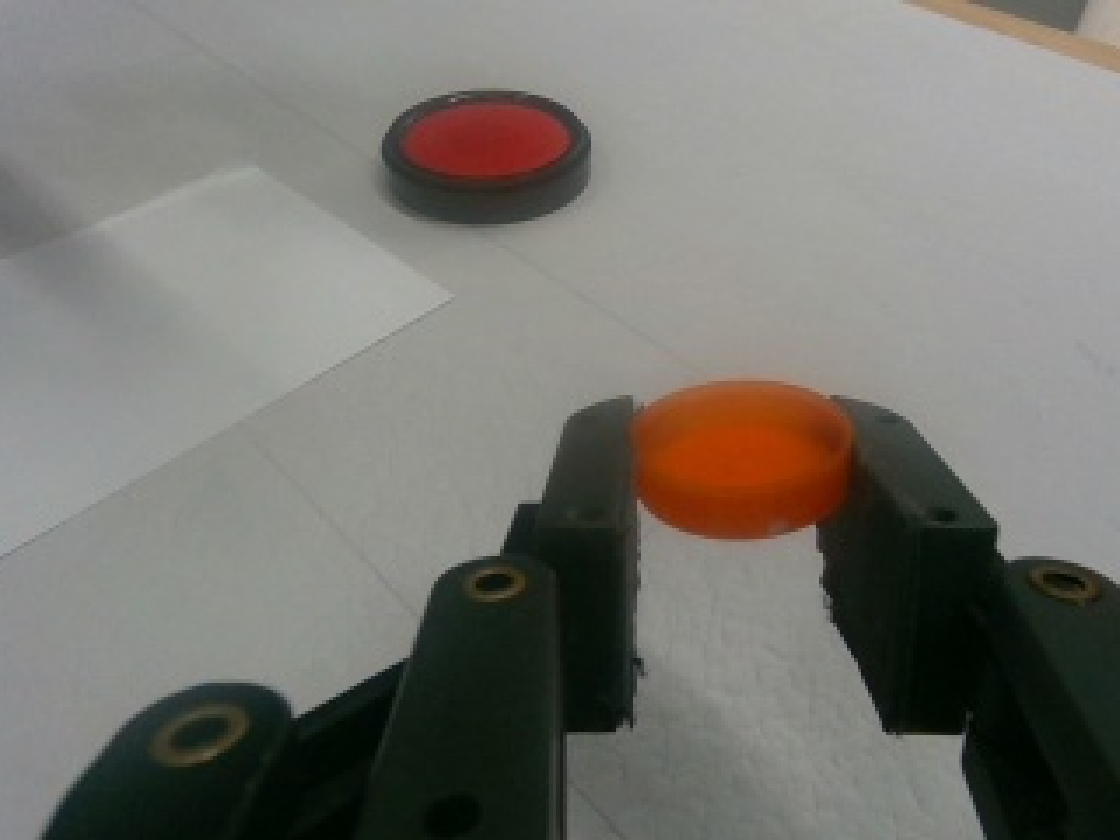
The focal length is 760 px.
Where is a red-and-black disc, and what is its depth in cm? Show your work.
Position in the image: (488, 148)
Opposite edges: (383, 157), (589, 157)
Size in pixels = 589 - 383 = 206 px
True size ≈ 6.6 cm
Depth = focal length * true size / size in pixels = 760 * 6.6 / 206 = 24.3 cm
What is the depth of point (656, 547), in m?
0.162
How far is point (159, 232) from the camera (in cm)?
22.9
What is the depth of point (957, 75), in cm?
33.8
